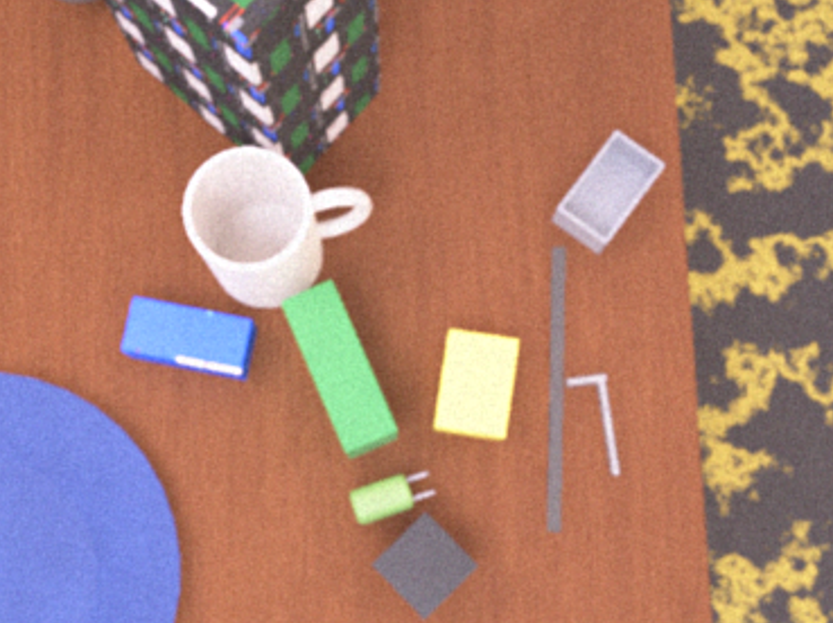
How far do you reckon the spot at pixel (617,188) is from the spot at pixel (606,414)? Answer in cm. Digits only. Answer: 16
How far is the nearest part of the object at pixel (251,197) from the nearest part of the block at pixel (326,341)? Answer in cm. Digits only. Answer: 1
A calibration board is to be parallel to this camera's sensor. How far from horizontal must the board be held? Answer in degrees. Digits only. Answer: 12
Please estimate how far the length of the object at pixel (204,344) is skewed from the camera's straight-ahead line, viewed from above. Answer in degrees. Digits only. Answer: 83
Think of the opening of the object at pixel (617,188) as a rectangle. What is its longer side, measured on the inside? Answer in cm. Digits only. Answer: 6
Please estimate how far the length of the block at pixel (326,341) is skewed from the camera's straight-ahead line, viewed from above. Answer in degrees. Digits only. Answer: 28
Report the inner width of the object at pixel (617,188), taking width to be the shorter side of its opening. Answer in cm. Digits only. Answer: 4
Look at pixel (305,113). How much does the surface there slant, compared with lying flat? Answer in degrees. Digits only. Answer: 90
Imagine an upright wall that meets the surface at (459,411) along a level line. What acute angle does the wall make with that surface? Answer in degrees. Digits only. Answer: 90
